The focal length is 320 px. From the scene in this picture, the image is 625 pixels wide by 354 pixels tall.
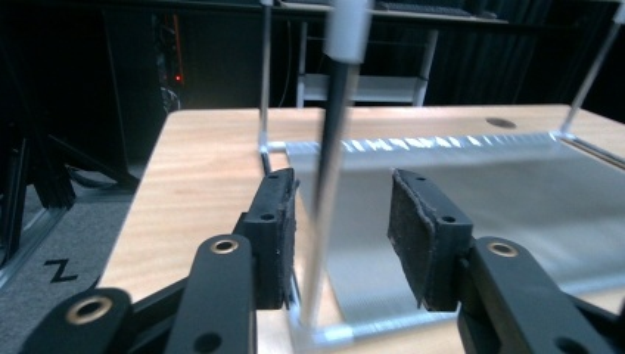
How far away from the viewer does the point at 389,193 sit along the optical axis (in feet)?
1.12

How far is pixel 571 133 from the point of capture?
0.54 metres

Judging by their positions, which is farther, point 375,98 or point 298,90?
point 375,98

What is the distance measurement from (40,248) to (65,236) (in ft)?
0.24

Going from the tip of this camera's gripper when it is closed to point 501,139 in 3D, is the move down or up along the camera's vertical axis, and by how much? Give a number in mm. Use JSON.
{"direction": "up", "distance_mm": 66}

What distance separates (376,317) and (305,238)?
0.292 feet

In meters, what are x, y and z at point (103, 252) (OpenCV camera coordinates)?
(-0.703, 0.252, 1.068)

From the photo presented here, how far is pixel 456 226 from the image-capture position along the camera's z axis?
7.3 cm

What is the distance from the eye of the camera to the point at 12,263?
3.261 feet

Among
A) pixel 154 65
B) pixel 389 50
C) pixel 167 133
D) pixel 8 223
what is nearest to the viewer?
pixel 167 133

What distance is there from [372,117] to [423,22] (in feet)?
3.15

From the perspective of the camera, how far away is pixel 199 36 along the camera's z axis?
1.61m

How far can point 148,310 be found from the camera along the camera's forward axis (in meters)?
0.06

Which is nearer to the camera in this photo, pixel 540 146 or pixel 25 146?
pixel 540 146

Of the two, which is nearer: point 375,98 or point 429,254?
point 429,254

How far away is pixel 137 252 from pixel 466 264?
0.25 meters

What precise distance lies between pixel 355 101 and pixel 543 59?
92.6 centimetres

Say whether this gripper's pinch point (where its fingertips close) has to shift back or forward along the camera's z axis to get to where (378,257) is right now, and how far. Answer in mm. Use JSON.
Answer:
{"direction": "forward", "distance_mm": 147}

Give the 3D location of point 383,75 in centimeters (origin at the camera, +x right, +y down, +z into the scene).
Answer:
(43.1, -62.1, 194.8)

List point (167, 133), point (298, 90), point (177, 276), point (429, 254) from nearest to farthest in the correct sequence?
point (429, 254) < point (177, 276) < point (167, 133) < point (298, 90)

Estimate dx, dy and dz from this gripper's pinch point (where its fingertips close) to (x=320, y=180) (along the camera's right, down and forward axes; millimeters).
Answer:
(-6, -6, 24)

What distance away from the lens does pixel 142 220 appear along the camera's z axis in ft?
0.92

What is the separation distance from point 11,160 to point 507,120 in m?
1.43

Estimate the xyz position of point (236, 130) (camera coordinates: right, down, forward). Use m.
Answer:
(-0.109, -0.067, 0.455)

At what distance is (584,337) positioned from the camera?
4.7cm

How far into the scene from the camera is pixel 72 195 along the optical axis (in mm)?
1272

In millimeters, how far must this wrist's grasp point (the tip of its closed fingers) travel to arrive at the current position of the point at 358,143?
336
